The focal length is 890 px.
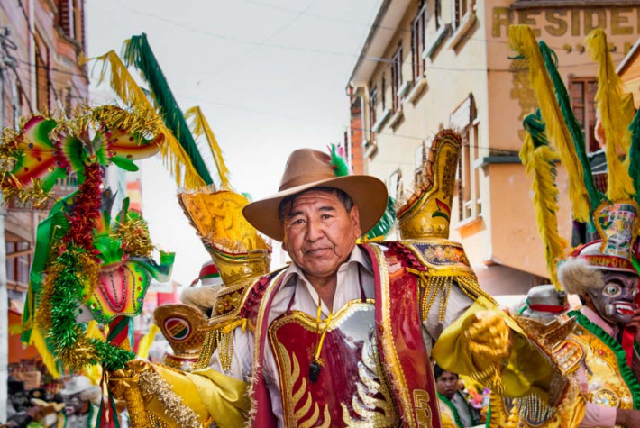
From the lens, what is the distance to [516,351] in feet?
10.2

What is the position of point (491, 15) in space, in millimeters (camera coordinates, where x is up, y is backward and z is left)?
(3536, -15856, -3064)

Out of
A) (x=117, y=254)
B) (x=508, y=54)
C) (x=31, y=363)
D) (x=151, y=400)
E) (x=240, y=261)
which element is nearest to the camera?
(x=151, y=400)

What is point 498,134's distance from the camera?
622 inches

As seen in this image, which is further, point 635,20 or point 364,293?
point 635,20

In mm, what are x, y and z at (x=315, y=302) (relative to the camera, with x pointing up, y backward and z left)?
(-342, -3430, 16)

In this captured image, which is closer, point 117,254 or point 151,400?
point 151,400

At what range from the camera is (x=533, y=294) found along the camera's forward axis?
6.14 m

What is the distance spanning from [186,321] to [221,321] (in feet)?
6.87

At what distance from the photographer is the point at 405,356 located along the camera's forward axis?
3.20 m

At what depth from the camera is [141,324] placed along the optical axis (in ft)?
78.6

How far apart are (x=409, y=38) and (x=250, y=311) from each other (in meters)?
20.1

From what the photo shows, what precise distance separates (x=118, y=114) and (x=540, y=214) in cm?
394

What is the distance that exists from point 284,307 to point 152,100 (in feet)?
6.89

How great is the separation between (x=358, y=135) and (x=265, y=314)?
29.6m

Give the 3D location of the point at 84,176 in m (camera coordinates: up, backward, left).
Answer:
(0.14, -3.27, 0.86)

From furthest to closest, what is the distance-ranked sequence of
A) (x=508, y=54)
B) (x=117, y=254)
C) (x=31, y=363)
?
(x=31, y=363) → (x=508, y=54) → (x=117, y=254)

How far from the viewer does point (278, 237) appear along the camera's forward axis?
3.82 metres

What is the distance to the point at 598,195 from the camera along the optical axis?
5.95 meters

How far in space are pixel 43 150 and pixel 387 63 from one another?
2442 centimetres

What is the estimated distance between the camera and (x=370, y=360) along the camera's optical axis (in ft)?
10.7

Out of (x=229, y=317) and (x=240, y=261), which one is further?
(x=240, y=261)

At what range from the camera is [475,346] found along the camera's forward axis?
2.85 meters
